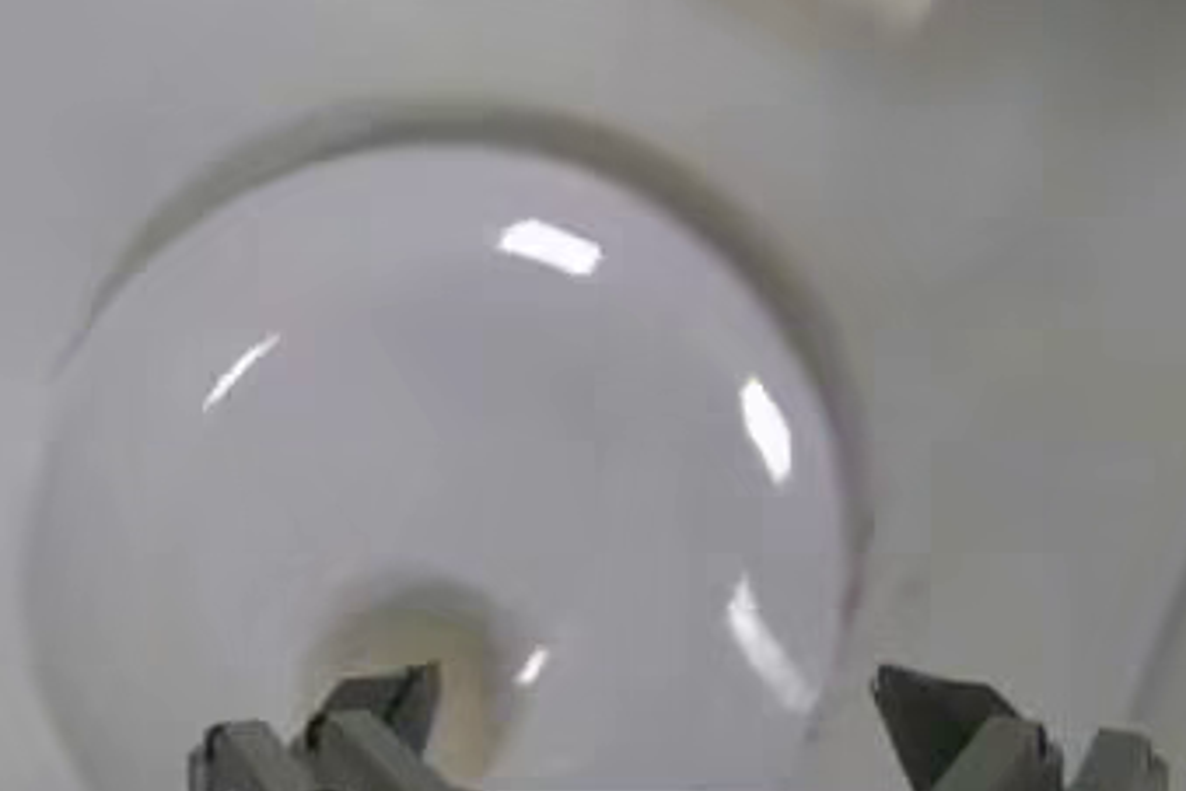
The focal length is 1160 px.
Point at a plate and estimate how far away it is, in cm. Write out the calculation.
Position in the image: (351, 365)
Edges: (37, 530), (842, 429)
Size in the image = √((842 - 37)² + (530 - 429)²) = 811 px
Real size ≈ 30.4 cm
Depth = focal length × real size / size in the image = 1160 × 30.4 / 811 = 43.5 cm
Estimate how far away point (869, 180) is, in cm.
47.9
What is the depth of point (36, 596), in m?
0.417
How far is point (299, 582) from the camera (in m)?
0.452
